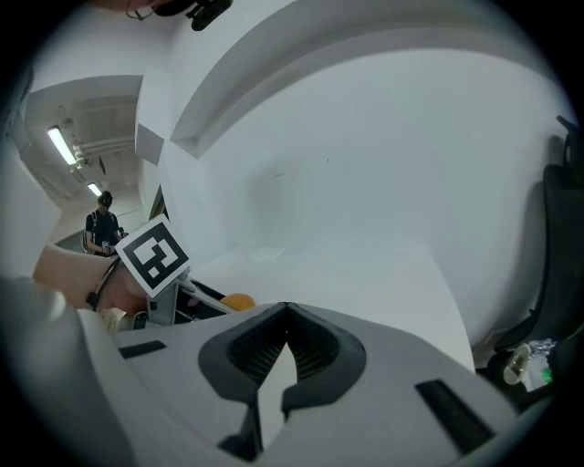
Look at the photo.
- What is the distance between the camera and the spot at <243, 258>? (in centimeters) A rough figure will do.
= 55
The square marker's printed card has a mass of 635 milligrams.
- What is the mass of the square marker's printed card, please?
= The square marker's printed card has a mass of 635 milligrams.
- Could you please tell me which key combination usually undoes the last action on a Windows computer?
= Ctrl + Z
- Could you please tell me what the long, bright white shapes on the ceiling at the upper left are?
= Ceiling lights
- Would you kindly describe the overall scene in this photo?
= This is a wide, fisheye view from a gripper facing a plain white surface in an indoor space. A square black-and-white marker is on the left, with a person standing in the background under bright ceiling lights. Some dark and clear items can be seen along the right edge.
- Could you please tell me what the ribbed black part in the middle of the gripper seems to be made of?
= It seems to be made of a flexible, rubber-like material.
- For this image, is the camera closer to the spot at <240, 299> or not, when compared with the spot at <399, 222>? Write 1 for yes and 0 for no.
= 1
